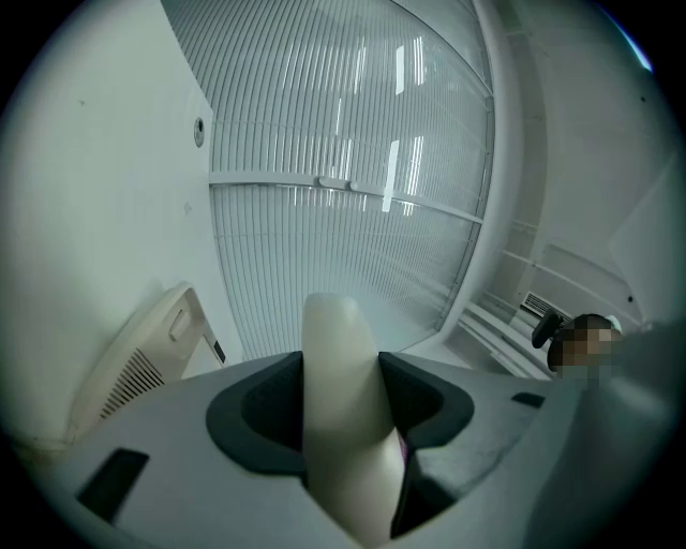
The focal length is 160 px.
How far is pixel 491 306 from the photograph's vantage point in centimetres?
156.2

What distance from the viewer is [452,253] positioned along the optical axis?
39.69 inches

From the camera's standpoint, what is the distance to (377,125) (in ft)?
1.52

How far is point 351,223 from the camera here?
59.3cm

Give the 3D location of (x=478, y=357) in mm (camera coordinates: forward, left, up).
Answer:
(1352, -1445, -912)

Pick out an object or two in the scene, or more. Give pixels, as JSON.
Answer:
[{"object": "cream handset", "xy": [333, 343]}]

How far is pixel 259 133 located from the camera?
34.3 cm

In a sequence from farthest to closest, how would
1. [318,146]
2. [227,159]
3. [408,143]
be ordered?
[408,143], [318,146], [227,159]

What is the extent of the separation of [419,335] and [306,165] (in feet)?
4.62

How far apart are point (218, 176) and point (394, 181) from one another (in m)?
0.62

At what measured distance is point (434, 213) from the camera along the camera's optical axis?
770mm

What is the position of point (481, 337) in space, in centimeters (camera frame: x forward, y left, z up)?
(127.4, -135.7, -63.2)

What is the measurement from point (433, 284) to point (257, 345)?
1.10 m

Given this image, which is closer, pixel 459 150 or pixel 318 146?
pixel 318 146

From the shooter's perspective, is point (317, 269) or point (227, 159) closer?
point (227, 159)

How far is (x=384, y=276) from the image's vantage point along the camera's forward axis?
78.1 centimetres

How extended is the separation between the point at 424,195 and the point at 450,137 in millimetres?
388

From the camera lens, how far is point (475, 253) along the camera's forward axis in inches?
42.65
